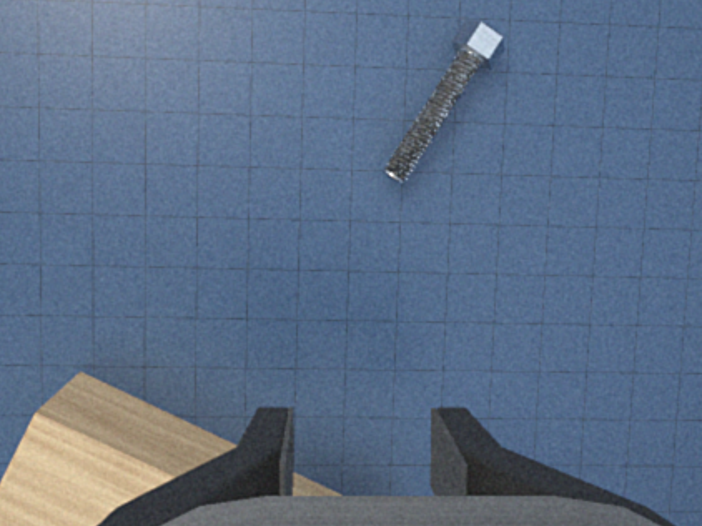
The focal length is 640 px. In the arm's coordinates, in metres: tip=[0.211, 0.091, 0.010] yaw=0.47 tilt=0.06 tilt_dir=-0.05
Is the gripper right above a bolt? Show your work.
Bolt: pixel (469, 55)
Where the gripper would land: (347, 394)
Gap right in the picture ≈ 0.033 m
Gap up in the picture ≈ 0.101 m
Picture right, in the arm's axes = (cos(yaw), sin(yaw)) = (cos(0.47), sin(0.47)) = (0.892, 0.453)
Picture up, in the arm's axes = (-sin(yaw), cos(yaw)) = (-0.453, 0.892)
Move = gap right × picture right + gap up × picture up = 0.033 × (0.892, 0.453) + 0.101 × (-0.453, 0.892) = (-0.016, 0.105) m
Target = tip + move = (0.211, 0.091) + (-0.016, 0.105) = (0.195, 0.196) m
Distance to move = √((-0.016)² + 0.105²) = 0.106 m
Lined up (within 0.02 m)? 0.106 ≥ 0.02, so no
